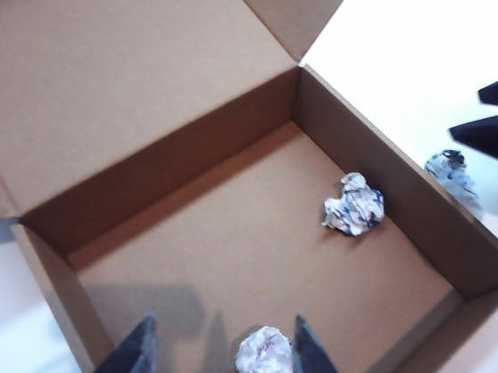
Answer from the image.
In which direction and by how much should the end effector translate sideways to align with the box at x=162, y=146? 55mm left.
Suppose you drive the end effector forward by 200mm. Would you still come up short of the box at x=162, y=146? No.
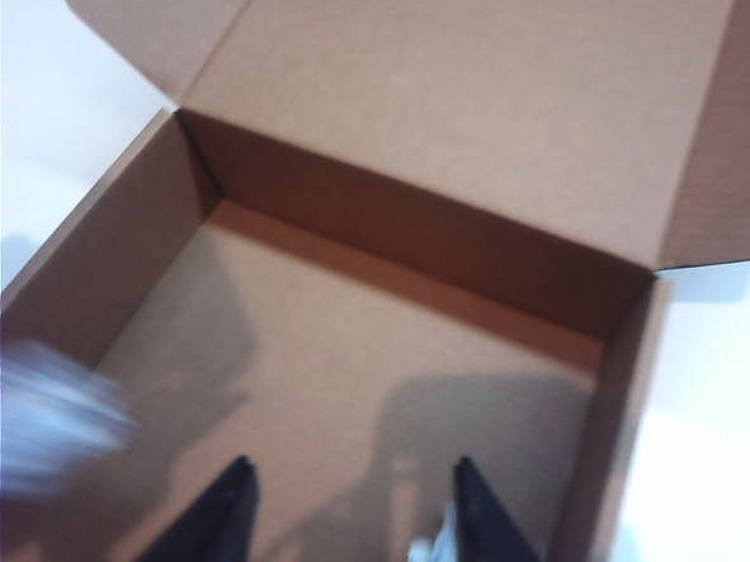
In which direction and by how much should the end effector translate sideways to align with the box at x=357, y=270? 20mm left.
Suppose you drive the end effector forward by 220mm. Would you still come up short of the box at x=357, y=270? No.
